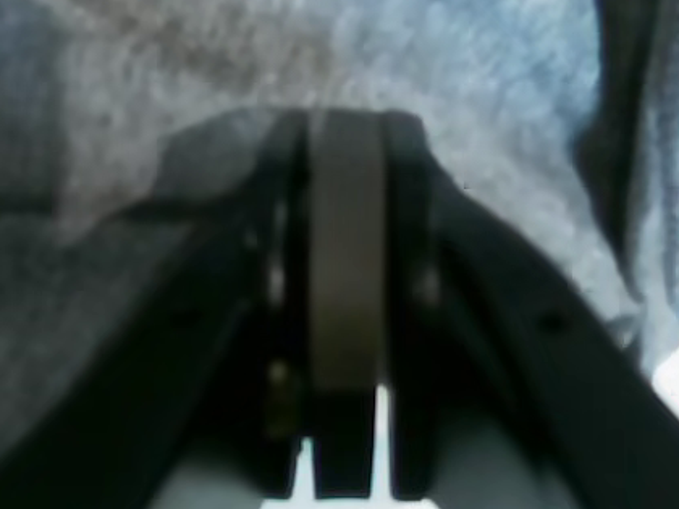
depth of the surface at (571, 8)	129 millimetres
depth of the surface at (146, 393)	74 millimetres
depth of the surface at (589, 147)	135 millimetres
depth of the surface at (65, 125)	113 millimetres
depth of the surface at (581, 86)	131 millimetres
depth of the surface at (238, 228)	95 millimetres
